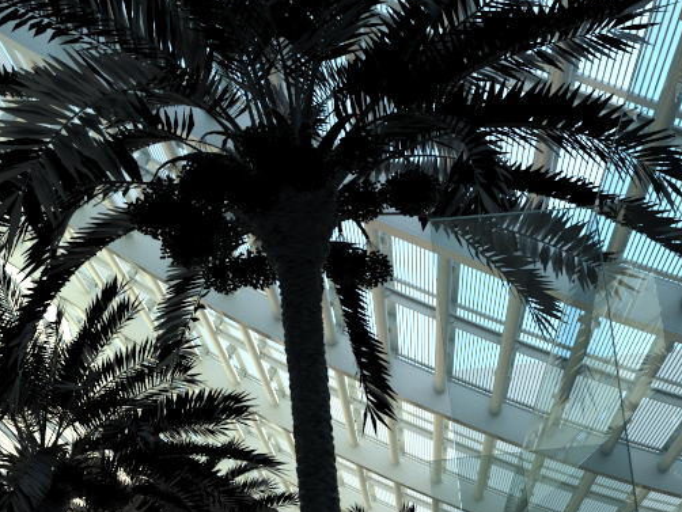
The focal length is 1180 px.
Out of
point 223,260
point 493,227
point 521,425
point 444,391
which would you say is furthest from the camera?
point 444,391

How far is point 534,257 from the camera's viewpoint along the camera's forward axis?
363cm

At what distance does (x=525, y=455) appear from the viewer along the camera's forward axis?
3372mm

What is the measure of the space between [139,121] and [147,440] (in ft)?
14.5

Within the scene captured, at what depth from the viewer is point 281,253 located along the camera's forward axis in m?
7.37

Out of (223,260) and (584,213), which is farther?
(223,260)

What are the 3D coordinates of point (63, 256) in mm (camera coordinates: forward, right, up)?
(8012, -1759, -30)

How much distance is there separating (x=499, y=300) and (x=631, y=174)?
2.03ft

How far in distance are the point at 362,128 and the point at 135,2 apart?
133cm

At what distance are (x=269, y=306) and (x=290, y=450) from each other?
9.80 m

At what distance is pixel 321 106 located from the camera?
27.8 feet

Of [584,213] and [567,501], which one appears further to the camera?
[584,213]

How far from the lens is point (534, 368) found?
3481mm

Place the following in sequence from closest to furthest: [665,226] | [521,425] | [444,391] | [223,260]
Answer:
[665,226] < [521,425] < [223,260] < [444,391]

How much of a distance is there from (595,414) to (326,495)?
11.7ft

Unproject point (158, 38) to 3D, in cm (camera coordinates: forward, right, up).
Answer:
(708, -97, 113)

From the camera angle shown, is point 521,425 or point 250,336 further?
point 250,336

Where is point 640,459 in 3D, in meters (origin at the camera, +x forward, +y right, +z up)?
(3.20, 0.83, -0.55)

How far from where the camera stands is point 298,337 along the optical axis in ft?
23.5

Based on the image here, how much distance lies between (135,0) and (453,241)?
3.74 m

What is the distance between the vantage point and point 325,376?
7144 millimetres

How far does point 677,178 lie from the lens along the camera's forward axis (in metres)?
2.67

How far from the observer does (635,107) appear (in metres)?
3.06
